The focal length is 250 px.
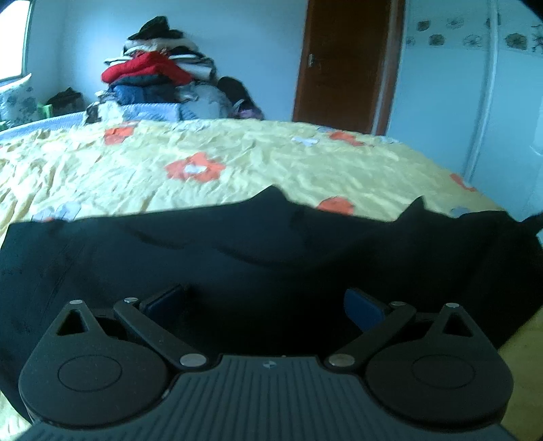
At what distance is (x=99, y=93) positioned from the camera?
1359 millimetres

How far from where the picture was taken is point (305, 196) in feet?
1.001

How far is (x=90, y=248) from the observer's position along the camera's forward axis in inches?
6.77

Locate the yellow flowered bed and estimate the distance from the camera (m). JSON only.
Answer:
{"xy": [244, 183], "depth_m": 0.318}

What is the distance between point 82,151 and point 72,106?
2356 mm

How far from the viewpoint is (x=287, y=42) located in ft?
6.393

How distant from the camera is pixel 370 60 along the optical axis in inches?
79.40

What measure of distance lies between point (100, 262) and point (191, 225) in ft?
0.266

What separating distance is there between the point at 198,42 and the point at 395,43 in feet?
5.651

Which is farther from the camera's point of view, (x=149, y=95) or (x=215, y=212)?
(x=149, y=95)

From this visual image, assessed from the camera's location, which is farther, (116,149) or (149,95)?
(149,95)

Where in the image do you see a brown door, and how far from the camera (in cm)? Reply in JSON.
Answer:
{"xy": [346, 64], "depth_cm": 205.7}

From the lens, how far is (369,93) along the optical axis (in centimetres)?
222.7

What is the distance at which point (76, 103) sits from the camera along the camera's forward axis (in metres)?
1.787

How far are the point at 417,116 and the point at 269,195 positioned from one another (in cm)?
125.0

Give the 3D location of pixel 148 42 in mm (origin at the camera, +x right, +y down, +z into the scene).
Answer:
(-950, -1448, 1412)

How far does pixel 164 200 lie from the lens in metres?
0.266

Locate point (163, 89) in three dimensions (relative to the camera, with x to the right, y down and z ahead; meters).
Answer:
(-0.747, -0.969, 1.480)

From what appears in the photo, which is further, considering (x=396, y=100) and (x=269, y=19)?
(x=269, y=19)
